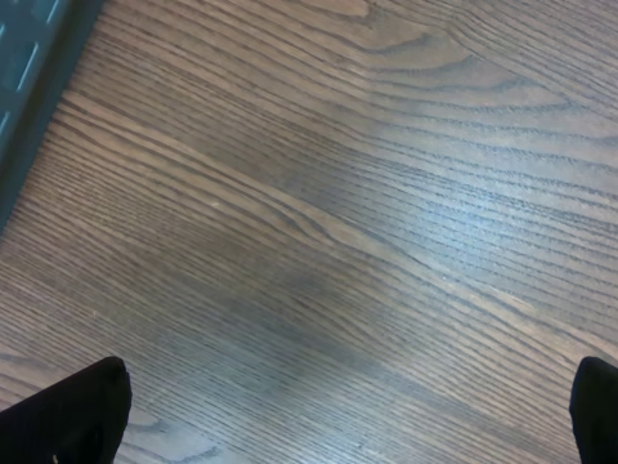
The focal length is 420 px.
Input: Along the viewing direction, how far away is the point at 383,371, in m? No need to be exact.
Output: That's 0.25 metres.
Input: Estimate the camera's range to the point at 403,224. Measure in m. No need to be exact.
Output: Estimated at 0.25 metres.
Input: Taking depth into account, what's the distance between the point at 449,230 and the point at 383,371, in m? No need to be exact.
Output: Roughly 0.10 metres in a straight line.
